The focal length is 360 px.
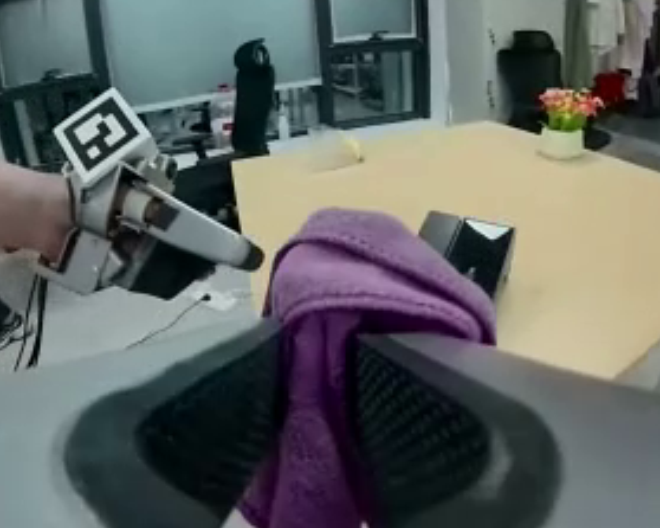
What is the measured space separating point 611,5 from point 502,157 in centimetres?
290.1

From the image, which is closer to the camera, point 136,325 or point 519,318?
point 519,318

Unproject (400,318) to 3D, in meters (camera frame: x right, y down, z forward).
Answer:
(0.020, 0.016, 0.104)

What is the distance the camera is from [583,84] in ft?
7.867

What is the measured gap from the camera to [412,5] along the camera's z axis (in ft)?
7.552

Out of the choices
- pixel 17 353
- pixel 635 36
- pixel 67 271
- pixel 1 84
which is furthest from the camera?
pixel 635 36

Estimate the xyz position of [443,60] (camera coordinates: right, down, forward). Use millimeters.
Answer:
(890, -1495, 2359)

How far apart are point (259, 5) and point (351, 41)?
743mm

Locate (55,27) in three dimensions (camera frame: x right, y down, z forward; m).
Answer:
(-1.882, -1.454, 1.688)

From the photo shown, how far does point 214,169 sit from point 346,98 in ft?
4.598

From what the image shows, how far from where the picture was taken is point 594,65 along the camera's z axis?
2.387m

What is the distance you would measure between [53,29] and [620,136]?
14.361 ft

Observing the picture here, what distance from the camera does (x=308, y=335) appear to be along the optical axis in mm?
106

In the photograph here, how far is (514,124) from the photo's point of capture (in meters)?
2.033

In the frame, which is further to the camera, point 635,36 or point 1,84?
point 635,36

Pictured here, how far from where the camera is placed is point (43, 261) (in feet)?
0.845

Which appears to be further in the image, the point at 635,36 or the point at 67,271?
the point at 635,36

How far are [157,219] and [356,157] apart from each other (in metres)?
0.755

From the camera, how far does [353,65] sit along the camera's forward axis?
8.054ft

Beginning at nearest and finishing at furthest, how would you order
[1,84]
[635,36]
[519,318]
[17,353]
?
[519,318], [17,353], [1,84], [635,36]

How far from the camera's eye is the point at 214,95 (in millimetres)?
2135

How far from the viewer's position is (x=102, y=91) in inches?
78.32

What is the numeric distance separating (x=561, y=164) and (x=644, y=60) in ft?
11.153
